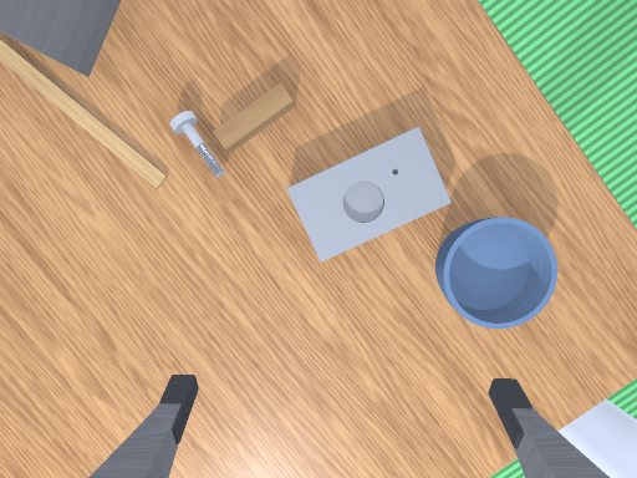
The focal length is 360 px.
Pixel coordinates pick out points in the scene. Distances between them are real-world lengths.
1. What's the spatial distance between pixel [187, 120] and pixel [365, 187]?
about 5.4 inches
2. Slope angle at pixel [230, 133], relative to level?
about 0 deg
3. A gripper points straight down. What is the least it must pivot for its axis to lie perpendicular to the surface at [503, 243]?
about 0 deg
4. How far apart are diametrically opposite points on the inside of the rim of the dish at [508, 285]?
about 2.8 inches
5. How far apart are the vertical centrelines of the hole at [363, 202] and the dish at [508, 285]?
about 4.2 inches
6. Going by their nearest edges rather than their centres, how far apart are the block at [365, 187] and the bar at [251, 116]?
about 1.9 inches
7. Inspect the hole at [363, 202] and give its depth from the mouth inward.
about 0.2 inches
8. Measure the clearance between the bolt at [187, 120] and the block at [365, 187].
about 1.9 inches
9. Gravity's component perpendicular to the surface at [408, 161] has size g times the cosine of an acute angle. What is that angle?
about 0 deg
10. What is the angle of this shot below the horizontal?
about 84 deg
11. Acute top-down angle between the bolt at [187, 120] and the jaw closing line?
about 55 deg
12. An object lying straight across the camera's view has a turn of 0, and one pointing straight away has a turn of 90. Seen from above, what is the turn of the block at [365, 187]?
about 25 deg
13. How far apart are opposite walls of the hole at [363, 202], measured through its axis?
about 1.2 inches
